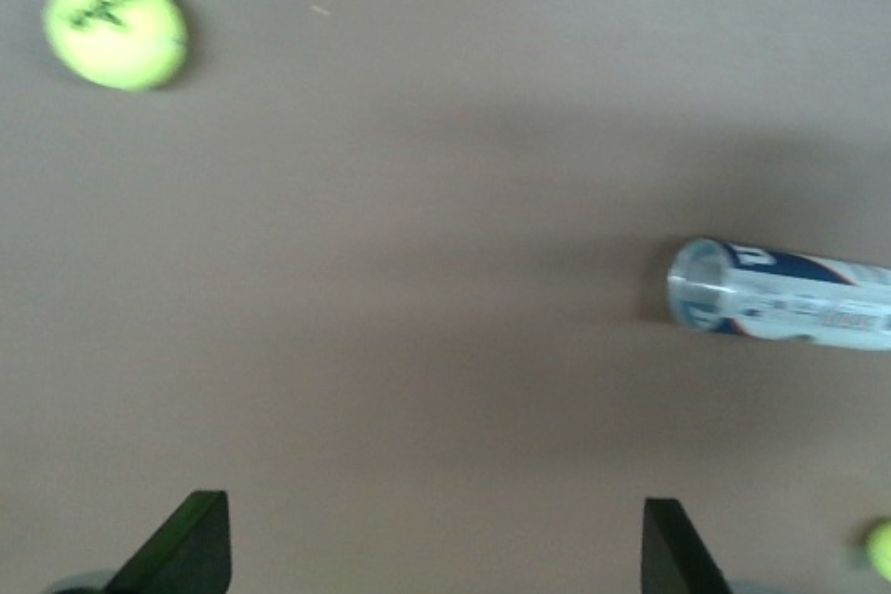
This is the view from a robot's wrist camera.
> If the gripper shifted slightly right, as seen from its camera, would its distance to the tennis ball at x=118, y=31 become larger or smaller?
A) larger B) smaller
A)
> Sweeping sideways from the photo's centre, which direction gets you to the edge without ever passing the tennis ball, left or right?
A) right B) left
A)
